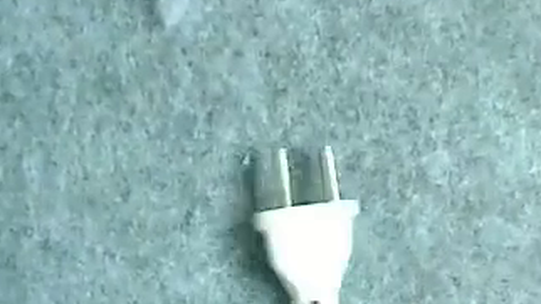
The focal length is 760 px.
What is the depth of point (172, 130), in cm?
18.7
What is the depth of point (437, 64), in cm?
20.2
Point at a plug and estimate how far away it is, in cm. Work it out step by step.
Position in the image: (309, 234)
Edges: (267, 251), (349, 257)
Size in pixels = sqrt((349 - 267)**2 + (257 - 251)**2) = 82 px
True size ~ 2.0 cm
Distance = focal length * true size / size in pixels = 760 * 2.0 / 82 = 18.5 cm
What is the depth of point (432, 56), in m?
0.202
